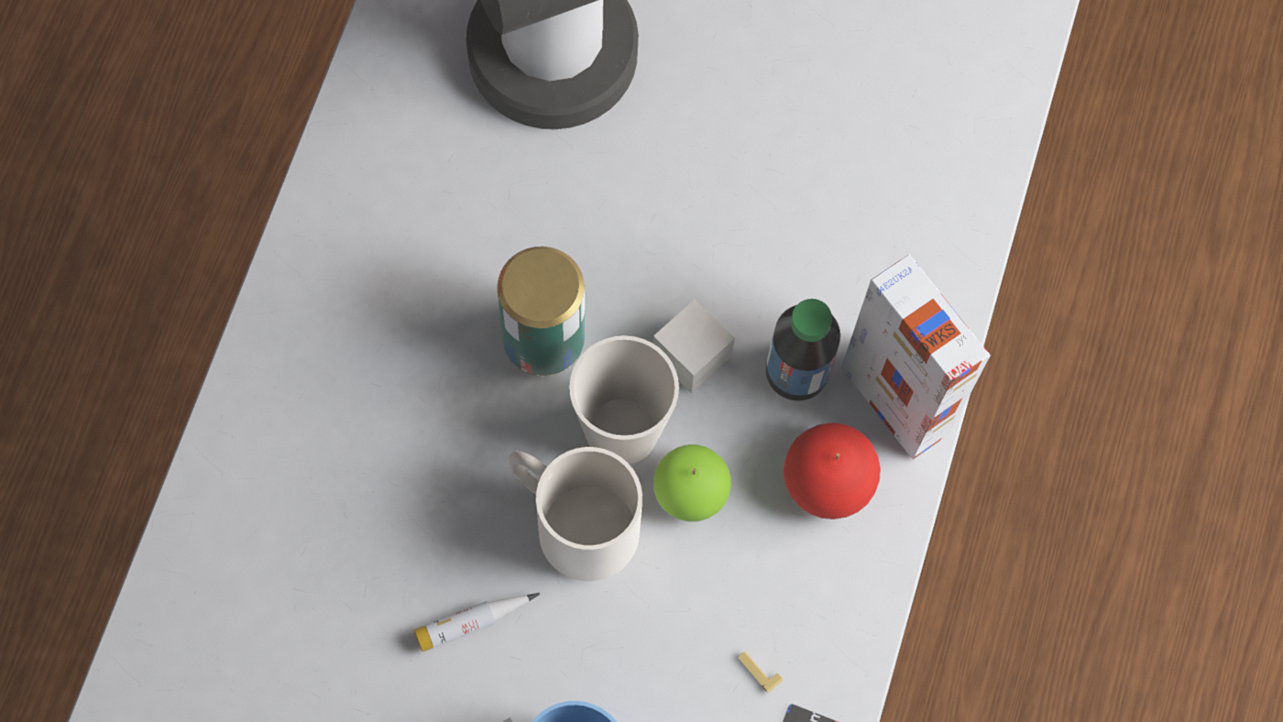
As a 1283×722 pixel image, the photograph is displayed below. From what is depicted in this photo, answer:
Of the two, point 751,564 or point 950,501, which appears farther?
point 950,501

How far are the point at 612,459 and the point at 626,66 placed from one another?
0.360 meters

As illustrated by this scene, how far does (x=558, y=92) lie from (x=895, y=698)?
1.099 meters

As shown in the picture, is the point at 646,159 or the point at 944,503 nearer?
the point at 646,159

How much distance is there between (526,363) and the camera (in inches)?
69.05

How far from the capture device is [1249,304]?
2823mm

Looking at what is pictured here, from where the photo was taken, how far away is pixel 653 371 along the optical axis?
5.588 feet

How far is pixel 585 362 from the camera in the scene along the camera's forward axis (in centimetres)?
167.5

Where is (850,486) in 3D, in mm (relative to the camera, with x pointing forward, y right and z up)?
(1691, 159, -96)

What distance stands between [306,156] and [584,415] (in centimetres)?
33.4

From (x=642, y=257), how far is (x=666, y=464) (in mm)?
196

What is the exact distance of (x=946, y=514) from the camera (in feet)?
8.938

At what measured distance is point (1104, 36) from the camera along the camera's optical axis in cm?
294.2

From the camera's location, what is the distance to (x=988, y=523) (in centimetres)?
272.2

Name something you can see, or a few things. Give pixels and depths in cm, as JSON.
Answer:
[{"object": "hex key", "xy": [759, 673], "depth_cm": 170.0}, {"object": "block", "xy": [695, 344], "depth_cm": 174.4}]

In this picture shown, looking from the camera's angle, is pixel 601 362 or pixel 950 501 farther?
pixel 950 501

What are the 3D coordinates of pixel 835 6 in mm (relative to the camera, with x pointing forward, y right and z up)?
(1894, 165, 302)

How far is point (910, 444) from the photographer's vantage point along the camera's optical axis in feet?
5.731
